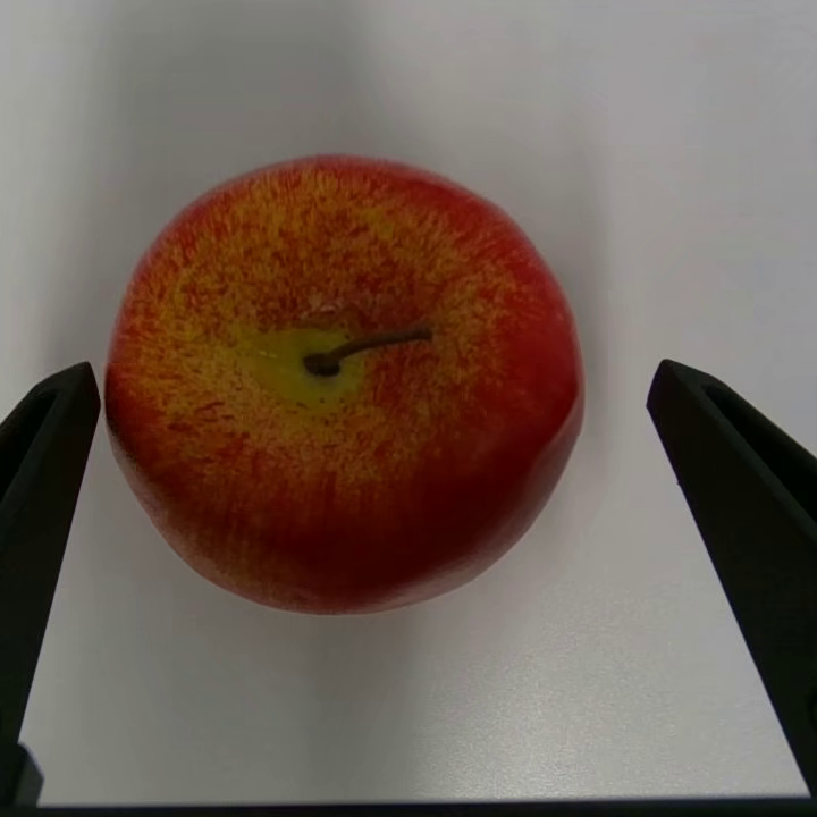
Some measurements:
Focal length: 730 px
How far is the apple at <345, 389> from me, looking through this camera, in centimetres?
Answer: 10.7 cm.
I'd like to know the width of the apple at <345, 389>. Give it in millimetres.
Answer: 73 mm.
